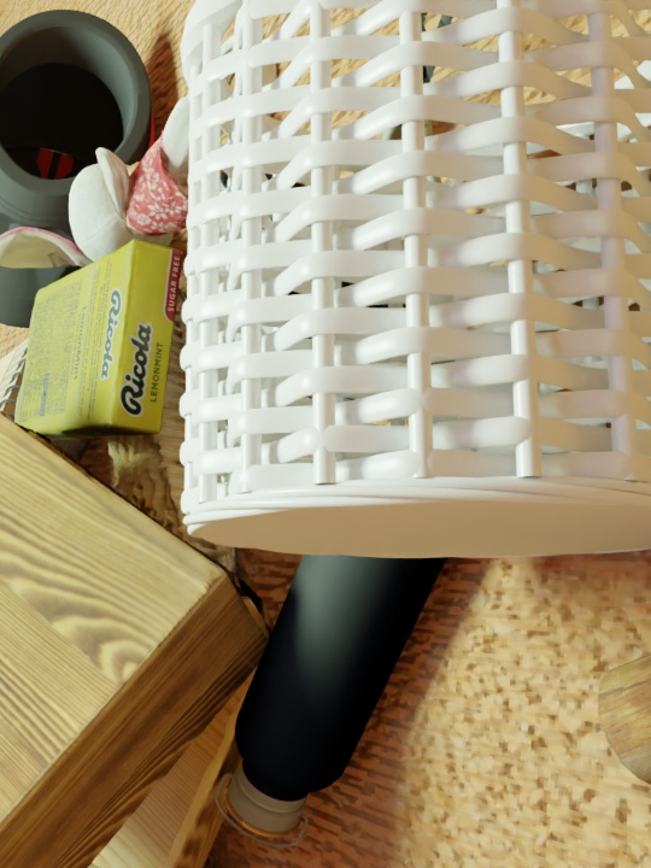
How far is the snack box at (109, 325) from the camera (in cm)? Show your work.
Opposite edges: (136, 239), (135, 434)
Actual span ≈ 13.6 cm
Span in the image = sqrt((136 - 135)^2 + (434 - 239)^2) = 195 px
Focal length ≈ 1110 px
Distance = focal length * actual span / span in the image = 1110 * 13.6 / 195 = 77.4 cm
